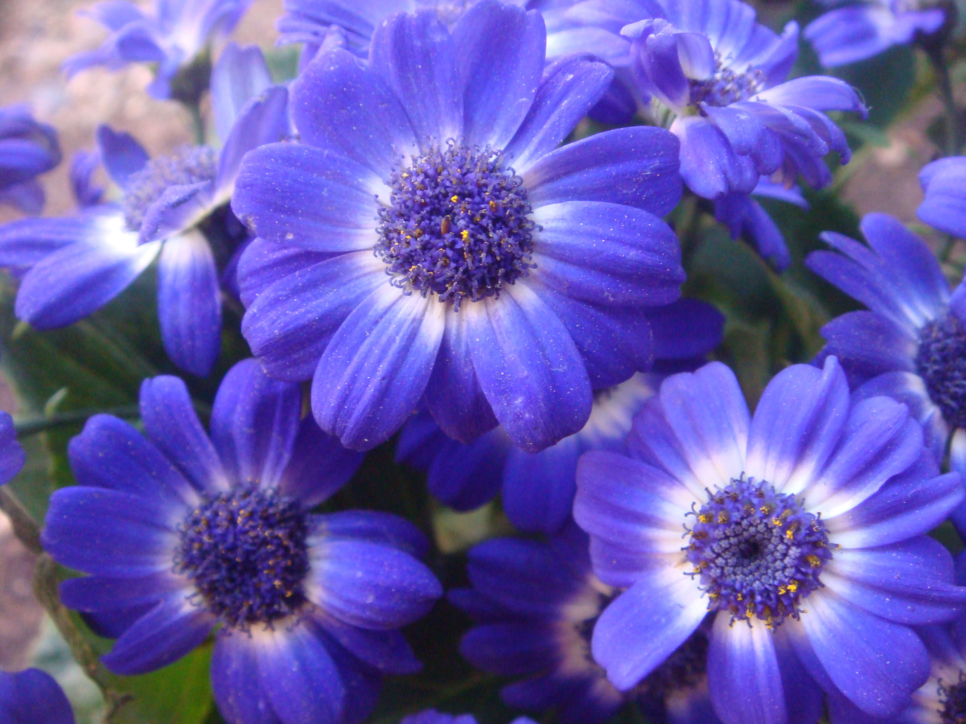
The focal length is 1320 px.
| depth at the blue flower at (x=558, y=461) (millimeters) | 131 |
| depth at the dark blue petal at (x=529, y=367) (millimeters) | 108 |
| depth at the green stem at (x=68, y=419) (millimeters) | 138 |
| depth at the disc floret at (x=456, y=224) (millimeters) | 114 |
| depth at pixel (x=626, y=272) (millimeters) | 109 |
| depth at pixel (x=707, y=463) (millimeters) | 120 |
